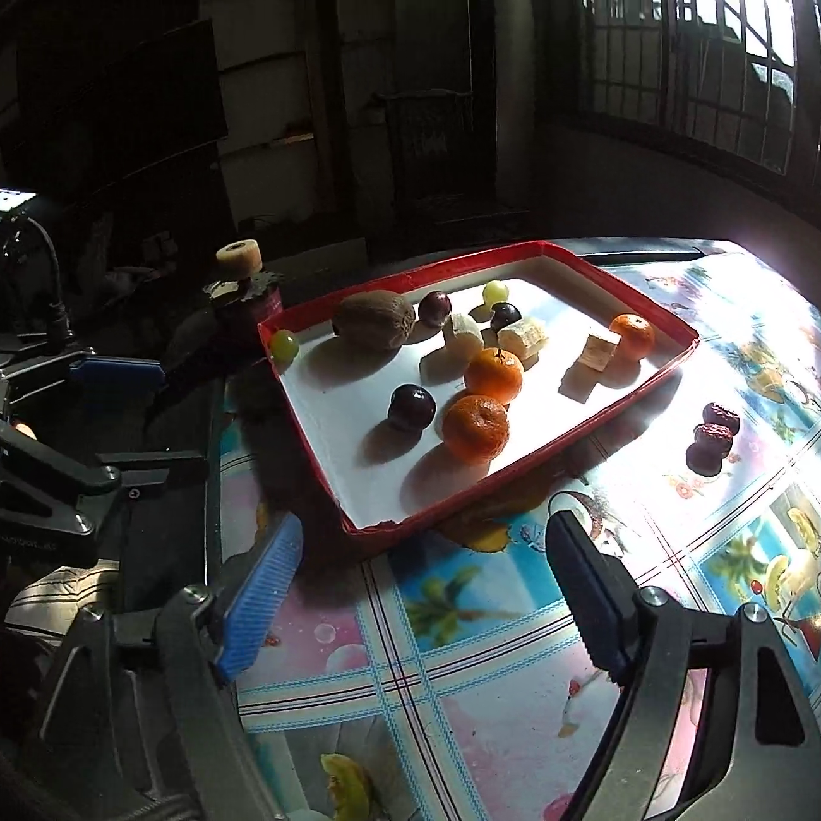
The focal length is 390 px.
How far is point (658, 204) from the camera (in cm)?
117.8
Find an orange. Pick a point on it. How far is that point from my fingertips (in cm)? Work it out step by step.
Where the fingertips would meet: pixel (425, 523), depth: about 12.9 cm
Orange: pixel (477, 429), depth: about 19.5 cm
Ahead = object depth - fingertip depth = 19.5 - 12.9 = 6.6 cm
Right of the fingertips: about 2.7 cm
Down from the fingertips: about -3.0 cm
Straight-line distance = sqrt(ahead^2 + right^2 + down^2) = sqrt(6.6^2 + 2.7^2 + (-3.0)^2) = 7.7 cm
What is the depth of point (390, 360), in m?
0.280
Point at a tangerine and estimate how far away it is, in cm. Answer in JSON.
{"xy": [635, 331], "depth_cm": 25.2}
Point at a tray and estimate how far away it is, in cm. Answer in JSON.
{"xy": [389, 483], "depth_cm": 20.7}
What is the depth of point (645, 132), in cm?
109.9
